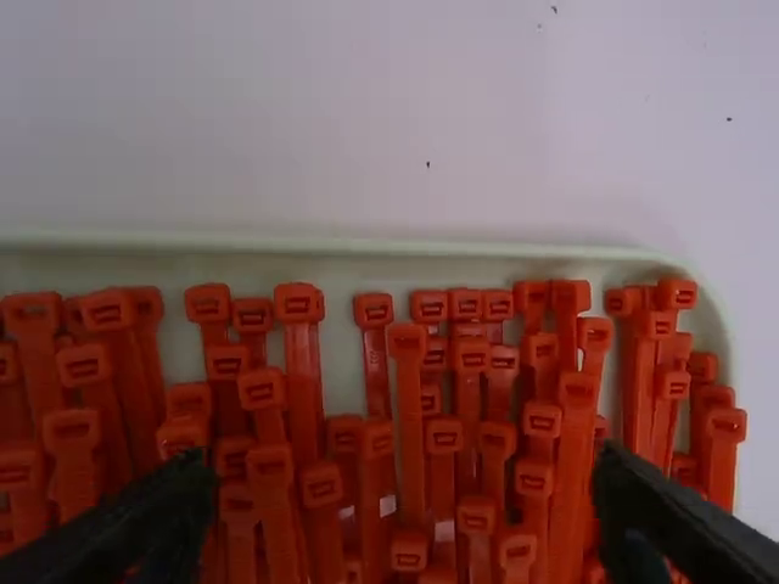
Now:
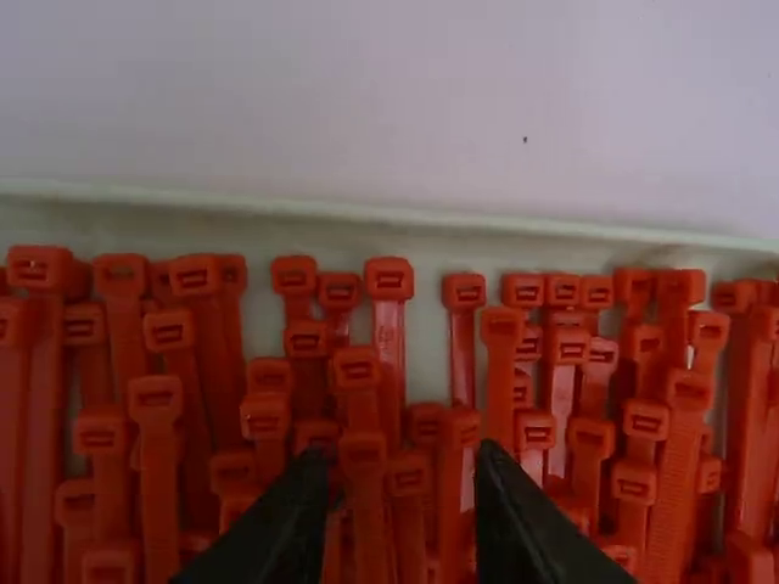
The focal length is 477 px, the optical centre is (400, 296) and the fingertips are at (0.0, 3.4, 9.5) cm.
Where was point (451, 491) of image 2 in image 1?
[370, 497]
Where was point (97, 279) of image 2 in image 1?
[9, 319]
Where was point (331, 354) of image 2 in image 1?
[237, 378]
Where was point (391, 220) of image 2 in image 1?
[295, 249]
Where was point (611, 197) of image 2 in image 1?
[512, 215]
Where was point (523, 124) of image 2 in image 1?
[427, 150]
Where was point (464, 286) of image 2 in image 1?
[372, 305]
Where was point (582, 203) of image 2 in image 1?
[485, 222]
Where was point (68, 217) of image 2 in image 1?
out of view
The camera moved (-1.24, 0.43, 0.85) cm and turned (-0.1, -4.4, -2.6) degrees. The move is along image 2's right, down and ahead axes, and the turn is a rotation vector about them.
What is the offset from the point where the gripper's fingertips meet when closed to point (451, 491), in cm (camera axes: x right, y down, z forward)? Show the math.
Same point in image 1: (370, 497)
Lens distortion: small
Without the rotation = (370, 497) rotated by (0.1, 4.4, 2.6) degrees = (398, 495)
Shift in x = 398 - 451 = -53 px
Pixels from centre = 398 - 400 = -2 px
Depth = (focal length · move right - pixels from centre · move ahead) / shift = (477 · (-1.24) - (-2) · 0.85) / (-53) = (-591.48 - (-1.7)) / (-53) = -589.78 / (-53) = 11.1 cm
Right of the camera = (x - centre x) · depth / focal length = (451 - 400) · 11.1 / 477 = 1.2 cm
Down from the camera = (y - centre y) · depth / focal length = (491 - 296) · 11.1 / 477 = 4.5 cm
From the fingertips = (right, down, depth) - fingertips = (1.2, 4.5, 11.1) - (0.0, 3.4, 9.5) = (1.2, 1.1, 1.6) cm
Between the fingers? maybe
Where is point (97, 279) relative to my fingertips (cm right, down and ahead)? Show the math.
Same point in image 1: (9, 319)
Lens distortion: small
Without the rotation = (9, 319) rotated by (0.1, 4.4, 2.6) degrees = (66, 301)
Shift in x = 66 - 97 = -31 px
Pixels from centre = 66 - 400 = -334 px
Depth = (focal length · move right - pixels from centre · move ahead) / shift = (477 · (-1.24) - (-334) · 0.85) / (-31) = (-591.48 - (-283.9)) / (-31) = -307.58 / (-31) = 9.9 cm
Right of the camera = (x - centre x) · depth / focal length = (97 - 400) · 9.9 / 477 = -6.3 cm
Down from the camera = (y - centre y) · depth / focal length = (279 - 296) · 9.9 / 477 = -0.4 cm
From the fingertips = (right, down, depth) - fingertips = (-6.3, -0.4, 9.9) - (0.0, 3.4, 9.5) = (-6.3, -3.8, 0.4) cm
Between the fingers? no
